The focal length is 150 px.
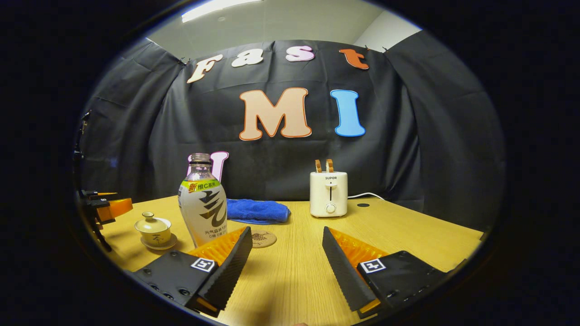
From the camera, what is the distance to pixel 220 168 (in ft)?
2.30

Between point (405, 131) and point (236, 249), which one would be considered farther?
point (405, 131)

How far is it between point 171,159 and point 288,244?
0.88 metres

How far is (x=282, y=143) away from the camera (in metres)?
0.70

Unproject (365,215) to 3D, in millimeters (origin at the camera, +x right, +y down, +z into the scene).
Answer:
(245, 180, 407)

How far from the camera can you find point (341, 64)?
0.64 m

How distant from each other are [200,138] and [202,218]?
766 mm

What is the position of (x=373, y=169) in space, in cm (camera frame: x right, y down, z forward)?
(40.0, 1.6, 62.5)

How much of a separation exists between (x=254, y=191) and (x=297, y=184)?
228 millimetres

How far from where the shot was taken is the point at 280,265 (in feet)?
0.64

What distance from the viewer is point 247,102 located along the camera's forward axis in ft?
2.35

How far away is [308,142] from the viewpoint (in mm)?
681

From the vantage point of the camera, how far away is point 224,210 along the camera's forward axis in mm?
169

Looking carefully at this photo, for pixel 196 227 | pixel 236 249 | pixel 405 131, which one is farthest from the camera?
pixel 405 131

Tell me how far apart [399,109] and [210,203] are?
91.2 cm

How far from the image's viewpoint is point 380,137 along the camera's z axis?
61.0cm

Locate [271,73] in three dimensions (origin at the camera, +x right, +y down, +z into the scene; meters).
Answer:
(-0.118, -0.652, 0.722)

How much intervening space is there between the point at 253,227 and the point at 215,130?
0.64 m

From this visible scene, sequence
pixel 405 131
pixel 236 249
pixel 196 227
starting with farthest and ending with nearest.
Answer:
pixel 405 131, pixel 196 227, pixel 236 249

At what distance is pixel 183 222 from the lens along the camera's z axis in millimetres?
327

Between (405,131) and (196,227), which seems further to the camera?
(405,131)

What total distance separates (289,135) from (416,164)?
0.70 meters
